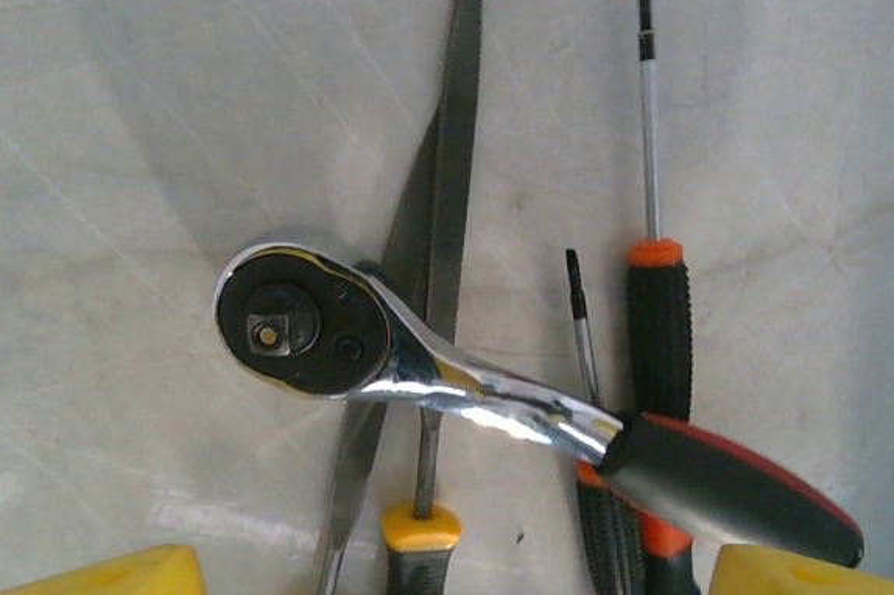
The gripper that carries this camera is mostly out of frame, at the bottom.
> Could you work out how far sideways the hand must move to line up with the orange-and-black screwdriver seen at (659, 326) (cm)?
4.4 to the right
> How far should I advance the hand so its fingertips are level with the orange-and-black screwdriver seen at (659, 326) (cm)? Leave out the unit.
5.1
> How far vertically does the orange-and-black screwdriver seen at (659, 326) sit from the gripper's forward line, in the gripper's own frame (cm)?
1.9 up
